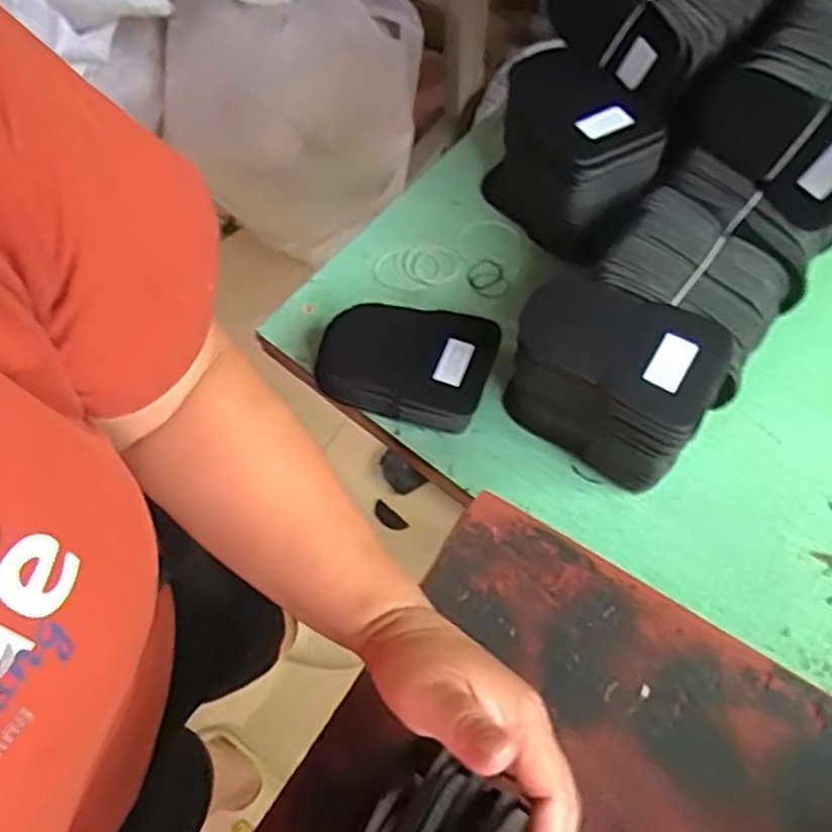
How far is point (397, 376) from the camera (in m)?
0.586
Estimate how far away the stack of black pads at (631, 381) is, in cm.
55.1
